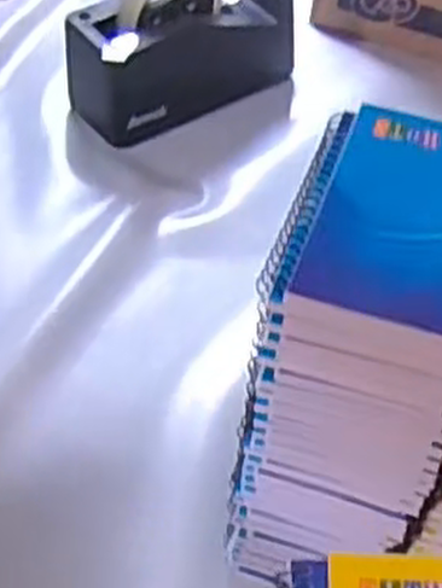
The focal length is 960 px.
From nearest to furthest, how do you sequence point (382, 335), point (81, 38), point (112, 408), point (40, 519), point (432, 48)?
point (382, 335), point (40, 519), point (112, 408), point (81, 38), point (432, 48)

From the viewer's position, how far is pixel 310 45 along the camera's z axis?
935mm

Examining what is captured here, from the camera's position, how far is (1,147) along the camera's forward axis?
80.2 cm

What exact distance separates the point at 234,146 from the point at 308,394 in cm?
44.9

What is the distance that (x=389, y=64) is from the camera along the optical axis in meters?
0.93

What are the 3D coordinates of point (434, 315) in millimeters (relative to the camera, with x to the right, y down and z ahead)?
(84, 9, 384)

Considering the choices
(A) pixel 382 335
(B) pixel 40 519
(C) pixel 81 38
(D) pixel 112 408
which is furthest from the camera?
(C) pixel 81 38

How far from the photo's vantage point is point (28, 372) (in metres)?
0.68

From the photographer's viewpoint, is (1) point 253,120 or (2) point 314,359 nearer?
(2) point 314,359

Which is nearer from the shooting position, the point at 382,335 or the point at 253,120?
the point at 382,335

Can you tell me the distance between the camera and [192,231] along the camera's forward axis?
2.486ft

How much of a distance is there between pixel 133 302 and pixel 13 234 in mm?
113

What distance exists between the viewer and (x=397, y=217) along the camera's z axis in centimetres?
42.0

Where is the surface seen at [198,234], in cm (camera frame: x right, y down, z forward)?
(-1.8, -4.5, 75.6)

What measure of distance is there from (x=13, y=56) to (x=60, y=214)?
0.646ft

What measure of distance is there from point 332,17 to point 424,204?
21.81 inches

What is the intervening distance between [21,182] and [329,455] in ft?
1.37

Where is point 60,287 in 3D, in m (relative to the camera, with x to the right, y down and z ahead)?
(-0.120, -0.004, 0.720)

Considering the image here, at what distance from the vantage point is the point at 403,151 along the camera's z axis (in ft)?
1.48

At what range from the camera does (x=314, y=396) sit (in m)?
0.42

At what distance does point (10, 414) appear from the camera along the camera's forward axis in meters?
0.65

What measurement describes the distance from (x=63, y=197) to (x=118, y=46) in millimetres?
125
